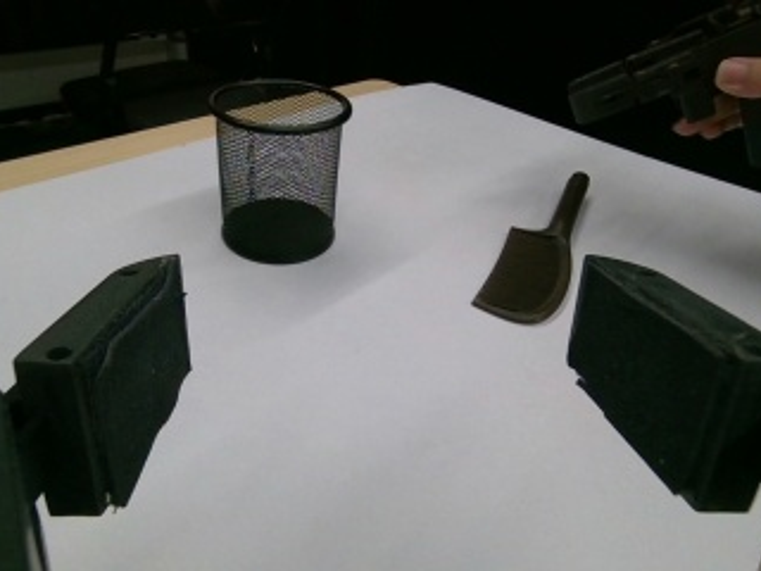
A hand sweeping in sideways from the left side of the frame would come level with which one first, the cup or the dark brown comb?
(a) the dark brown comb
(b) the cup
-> (b) the cup
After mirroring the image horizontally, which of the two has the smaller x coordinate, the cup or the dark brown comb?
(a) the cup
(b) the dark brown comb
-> (b) the dark brown comb
